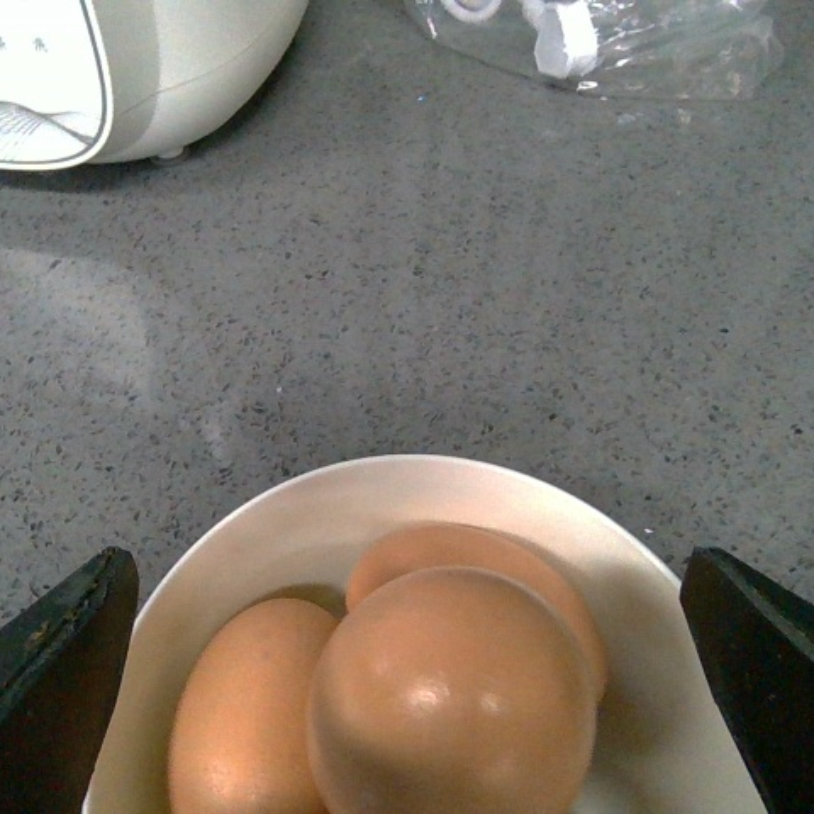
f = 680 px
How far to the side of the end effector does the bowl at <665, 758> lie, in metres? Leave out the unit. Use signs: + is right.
+0.053
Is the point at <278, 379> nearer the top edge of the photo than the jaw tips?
yes
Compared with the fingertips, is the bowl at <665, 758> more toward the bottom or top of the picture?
bottom
